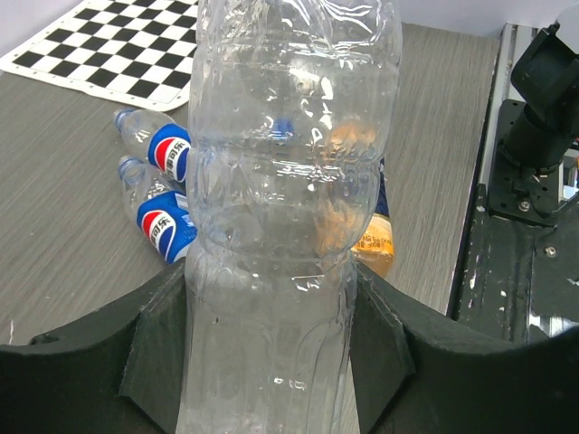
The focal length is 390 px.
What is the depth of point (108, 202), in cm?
45.6
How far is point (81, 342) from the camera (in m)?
0.069
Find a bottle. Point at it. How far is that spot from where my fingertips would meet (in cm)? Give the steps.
Where the fingertips would meet: at (265, 266), depth ~ 14.9 cm
Bottle: at (155, 203), depth ~ 38.5 cm
Forward = object depth - fingertip depth = 38.5 - 14.9 = 23.6 cm
Right of the fingertips ~ -11.4 cm
Down from the fingertips ~ -3.2 cm
Total distance = sqrt(forward**2 + right**2 + down**2) = sqrt(23.6**2 + (-11.4)**2 + (-3.2)**2) = 26.4 cm
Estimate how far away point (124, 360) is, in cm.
7.7
